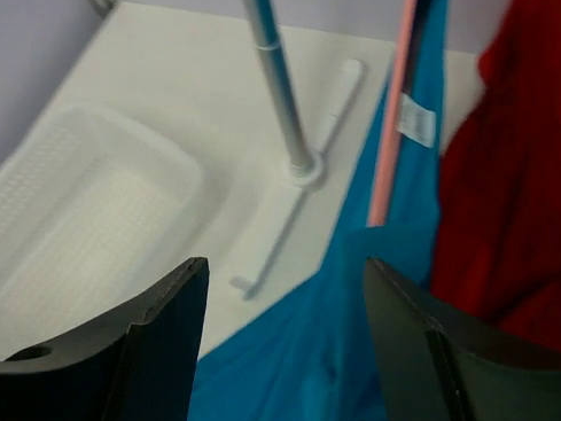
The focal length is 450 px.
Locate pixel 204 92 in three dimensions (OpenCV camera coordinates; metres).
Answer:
(-0.117, -0.183, 0.699)

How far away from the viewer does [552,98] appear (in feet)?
0.936

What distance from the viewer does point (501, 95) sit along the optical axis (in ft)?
1.211

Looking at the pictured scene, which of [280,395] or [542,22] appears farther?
[280,395]

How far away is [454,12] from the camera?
1.880 ft

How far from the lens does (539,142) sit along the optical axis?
0.987 ft

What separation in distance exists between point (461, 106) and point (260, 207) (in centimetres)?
30.1

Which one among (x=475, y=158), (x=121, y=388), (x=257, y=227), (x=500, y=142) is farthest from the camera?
(x=257, y=227)

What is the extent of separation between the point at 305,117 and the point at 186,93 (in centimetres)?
20.2

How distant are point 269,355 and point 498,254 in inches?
10.74

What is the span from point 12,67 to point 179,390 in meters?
0.812

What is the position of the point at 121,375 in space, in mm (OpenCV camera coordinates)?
(-27, 28, 77)

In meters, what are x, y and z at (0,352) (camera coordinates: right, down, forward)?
(-0.355, 0.180, 0.568)

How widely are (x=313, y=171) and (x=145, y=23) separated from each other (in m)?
0.450

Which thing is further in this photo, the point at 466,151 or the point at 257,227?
the point at 257,227

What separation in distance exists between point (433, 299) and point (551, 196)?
229mm

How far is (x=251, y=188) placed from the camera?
611 millimetres

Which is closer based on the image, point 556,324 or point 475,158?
point 556,324

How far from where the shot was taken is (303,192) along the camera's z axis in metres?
0.587

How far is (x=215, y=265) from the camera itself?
0.575m

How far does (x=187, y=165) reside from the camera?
0.520 metres

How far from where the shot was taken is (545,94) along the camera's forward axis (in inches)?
11.54

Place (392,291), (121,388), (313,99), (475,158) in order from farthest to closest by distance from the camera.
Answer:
(313,99), (475,158), (392,291), (121,388)
